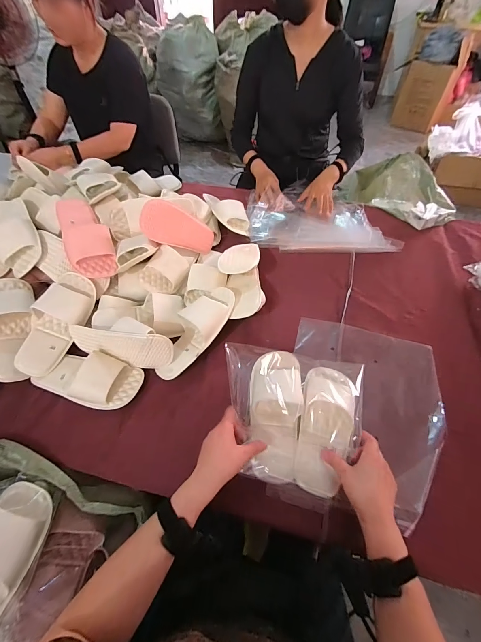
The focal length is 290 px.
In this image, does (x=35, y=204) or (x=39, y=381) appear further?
(x=35, y=204)

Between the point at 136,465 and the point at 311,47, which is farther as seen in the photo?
the point at 311,47

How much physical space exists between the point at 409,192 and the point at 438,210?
34.5 cm

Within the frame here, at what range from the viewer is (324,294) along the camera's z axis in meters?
0.77

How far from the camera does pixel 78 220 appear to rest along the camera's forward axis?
2.366 feet

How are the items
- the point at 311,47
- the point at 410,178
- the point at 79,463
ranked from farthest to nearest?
the point at 410,178 > the point at 311,47 > the point at 79,463

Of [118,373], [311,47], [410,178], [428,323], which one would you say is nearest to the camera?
[118,373]

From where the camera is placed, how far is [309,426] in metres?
0.52

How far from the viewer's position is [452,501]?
56.9 centimetres

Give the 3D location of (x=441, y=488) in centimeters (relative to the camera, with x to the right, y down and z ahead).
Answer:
(40.8, 33.9, 59.1)

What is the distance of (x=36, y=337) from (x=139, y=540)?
485 mm

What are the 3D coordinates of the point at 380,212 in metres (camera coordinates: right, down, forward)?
(0.506, -0.393, 1.054)

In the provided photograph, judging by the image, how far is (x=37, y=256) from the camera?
0.70 m

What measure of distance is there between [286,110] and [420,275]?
0.78m

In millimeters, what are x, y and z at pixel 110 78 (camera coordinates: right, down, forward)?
(-526, -982, 1178)

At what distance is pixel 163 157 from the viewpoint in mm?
1495

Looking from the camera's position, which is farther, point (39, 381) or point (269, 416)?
point (39, 381)

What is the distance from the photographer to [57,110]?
130.8cm

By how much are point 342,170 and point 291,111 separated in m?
0.30

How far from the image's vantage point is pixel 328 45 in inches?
36.86

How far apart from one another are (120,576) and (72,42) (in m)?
1.59

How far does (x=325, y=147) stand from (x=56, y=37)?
3.586 ft

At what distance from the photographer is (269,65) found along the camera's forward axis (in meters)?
1.02
